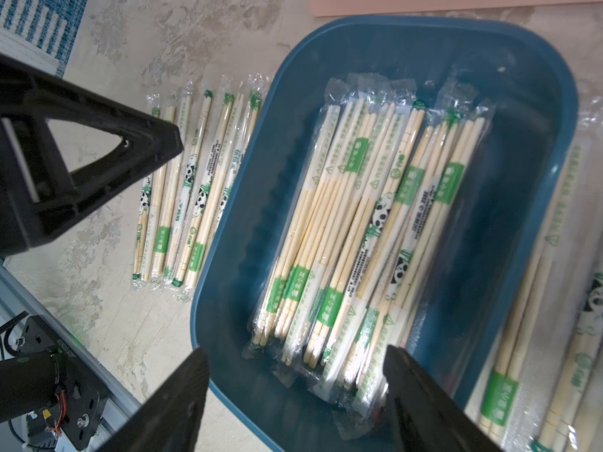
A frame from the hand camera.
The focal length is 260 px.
in gripper frame, up/down to the dark teal storage box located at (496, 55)?
up by 4 inches
How far should the end effector advance along its axis to be level with the dark teal storage box?
4 inches
The dark teal storage box right of the gripper? Return a boolean.
true
